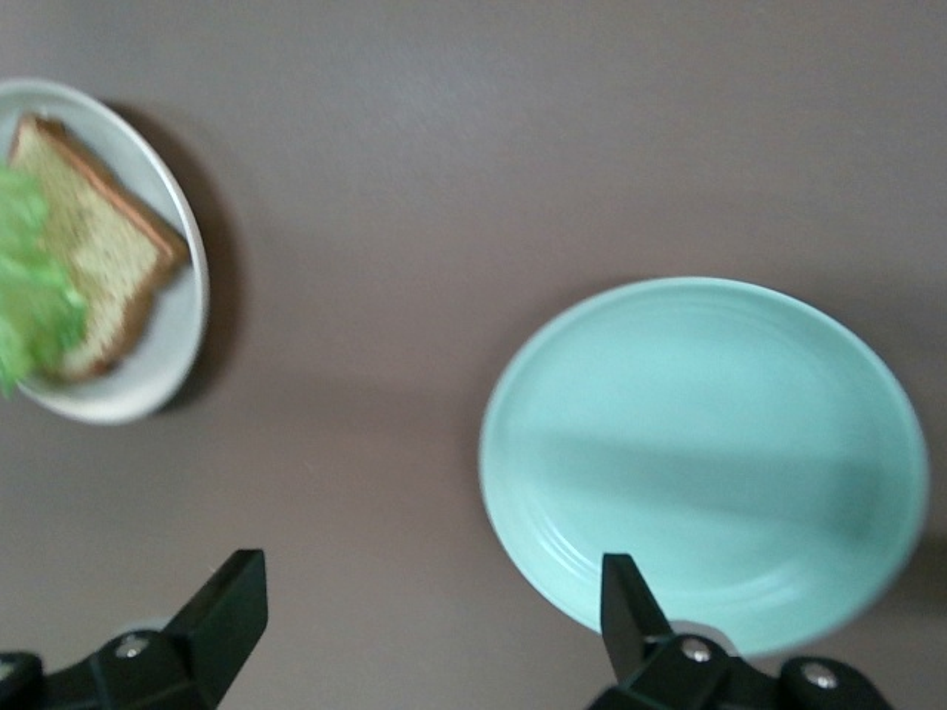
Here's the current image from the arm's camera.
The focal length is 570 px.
**Question:** Suppose someone nudged the lettuce leaf closer to the gripper. In the camera's view, would it shift right or left?
**Answer:** right

**Question:** If someone looks at a mirrored copy of this photo, which side, right or left, should they search for the lettuce leaf?
**Answer:** right

